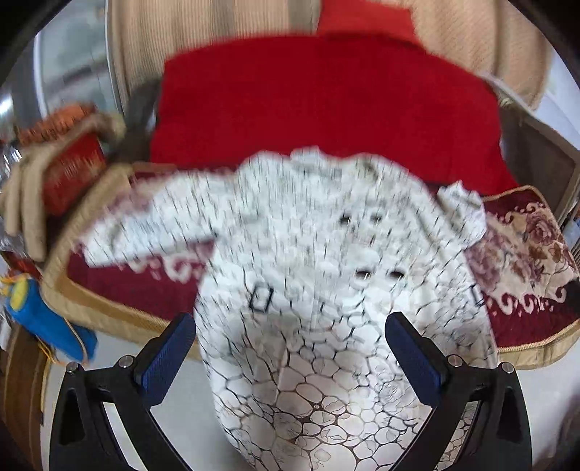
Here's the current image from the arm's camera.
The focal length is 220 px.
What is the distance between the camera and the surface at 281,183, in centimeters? approximately 45 cm
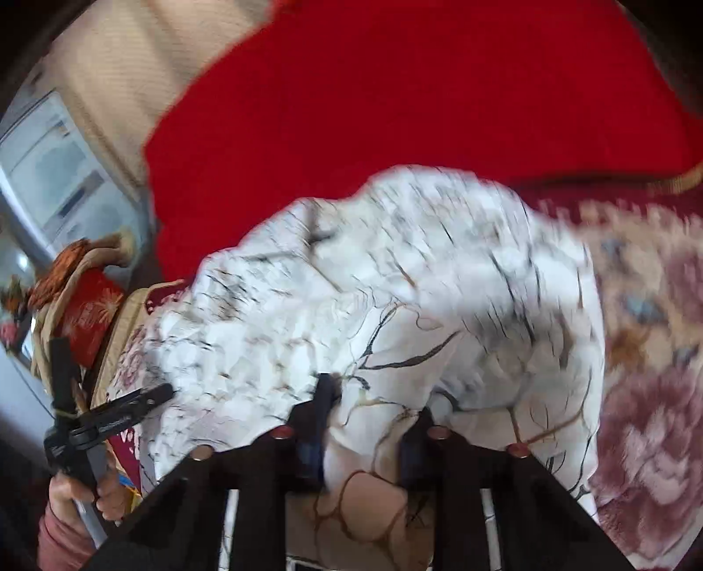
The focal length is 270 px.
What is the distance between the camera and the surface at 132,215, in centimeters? approximately 85 cm
